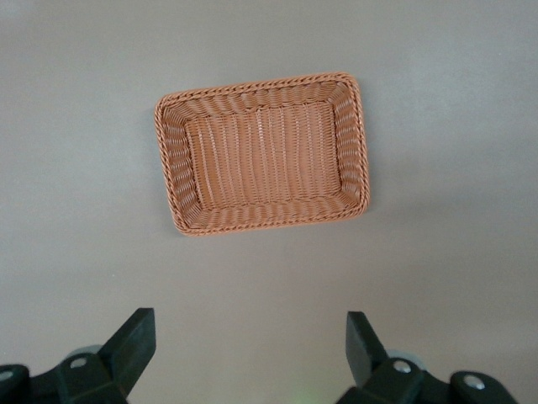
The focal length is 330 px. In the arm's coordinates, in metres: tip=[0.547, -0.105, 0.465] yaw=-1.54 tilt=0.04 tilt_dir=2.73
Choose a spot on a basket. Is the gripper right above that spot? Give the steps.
Basket: pixel (168, 172)
Going straight down, the gripper lands at: (270, 209)
Error right in the picture: about -0.173 m
Error up in the picture: about 0.071 m
Picture right, in the arm's axes = (cos(yaw), sin(yaw)) = (cos(-1.54), sin(-1.54)) = (0.031, -1.000)
Picture up, in the arm's axes = (-sin(yaw), cos(yaw)) = (1.000, 0.031)
Move = error right * picture right + error up * picture up = -0.173 * (0.031, -1.000) + 0.071 * (1.000, 0.031) = (0.066, 0.175) m
Goal = tip + move = (0.547, -0.105) + (0.066, 0.175) = (0.613, 0.070) m
Distance to move = sqrt(0.066^2 + 0.175^2) = 0.187 m
Lined up (within 0.02 m)? 0.187 >= 0.02, so no
